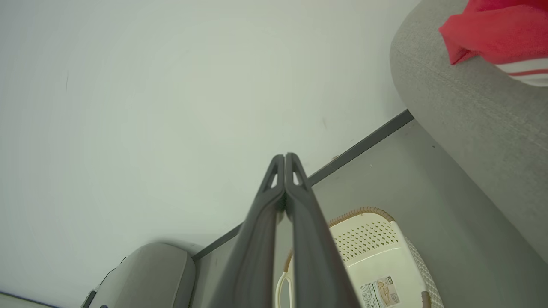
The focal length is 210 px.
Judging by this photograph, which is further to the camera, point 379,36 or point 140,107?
point 140,107

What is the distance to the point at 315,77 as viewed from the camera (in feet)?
1.75

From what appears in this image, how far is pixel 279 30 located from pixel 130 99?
443 millimetres

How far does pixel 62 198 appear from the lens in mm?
893

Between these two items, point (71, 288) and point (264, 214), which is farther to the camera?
point (71, 288)

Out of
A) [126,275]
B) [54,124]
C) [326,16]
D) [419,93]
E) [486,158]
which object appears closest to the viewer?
[486,158]

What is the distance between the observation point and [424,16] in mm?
275

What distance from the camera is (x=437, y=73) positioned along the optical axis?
235 millimetres

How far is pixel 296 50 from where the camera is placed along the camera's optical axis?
0.49m

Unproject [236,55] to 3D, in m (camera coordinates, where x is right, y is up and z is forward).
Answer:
(-0.087, 0.232, 0.504)

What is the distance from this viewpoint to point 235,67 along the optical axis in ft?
1.72

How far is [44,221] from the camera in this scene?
1029 millimetres

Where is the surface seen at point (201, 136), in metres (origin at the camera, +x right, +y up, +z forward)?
(-0.225, 0.054, 0.669)

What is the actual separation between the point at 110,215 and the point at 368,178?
1.12 meters

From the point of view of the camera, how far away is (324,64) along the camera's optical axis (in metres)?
0.51

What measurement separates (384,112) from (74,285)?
204.9 centimetres

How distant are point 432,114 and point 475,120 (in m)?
0.09

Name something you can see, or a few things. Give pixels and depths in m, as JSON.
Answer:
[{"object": "sticker", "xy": [378, 290], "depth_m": 0.451}, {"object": "seat", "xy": [471, 111], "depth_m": 0.196}, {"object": "basket", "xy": [364, 239], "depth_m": 0.472}]
